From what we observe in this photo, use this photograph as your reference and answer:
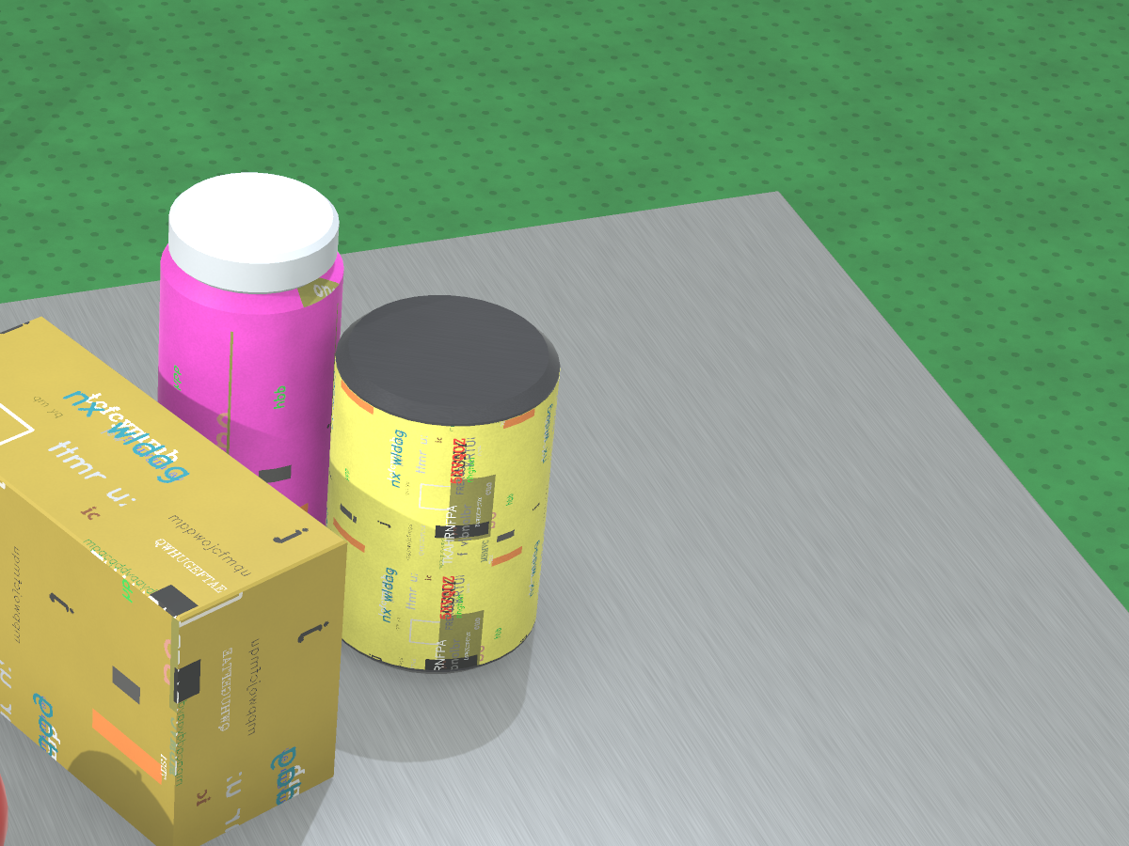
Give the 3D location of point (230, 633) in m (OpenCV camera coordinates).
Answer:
(-0.102, 0.064, 1.123)

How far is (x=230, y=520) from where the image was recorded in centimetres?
114.6

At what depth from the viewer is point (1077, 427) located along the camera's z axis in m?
2.910

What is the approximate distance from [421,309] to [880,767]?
0.707ft

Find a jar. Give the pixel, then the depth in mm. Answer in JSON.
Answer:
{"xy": [254, 325], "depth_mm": 1197}

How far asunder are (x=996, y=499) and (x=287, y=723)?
1.047 feet

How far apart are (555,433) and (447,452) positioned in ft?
0.602

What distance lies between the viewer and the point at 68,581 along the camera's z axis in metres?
1.145

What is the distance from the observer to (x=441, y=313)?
48.32 inches

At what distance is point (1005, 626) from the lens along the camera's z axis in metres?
1.293

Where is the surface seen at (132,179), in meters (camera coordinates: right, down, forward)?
(-0.364, -0.205, 3.102)

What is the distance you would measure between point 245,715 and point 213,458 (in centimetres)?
8.5

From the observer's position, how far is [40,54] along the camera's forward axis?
3264 millimetres

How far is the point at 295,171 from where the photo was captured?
313.4cm

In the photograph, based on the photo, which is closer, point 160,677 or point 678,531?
point 160,677

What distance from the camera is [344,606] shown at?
48.86 inches

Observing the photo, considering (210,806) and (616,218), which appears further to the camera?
(616,218)

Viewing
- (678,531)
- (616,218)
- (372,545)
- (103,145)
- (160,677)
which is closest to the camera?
(160,677)
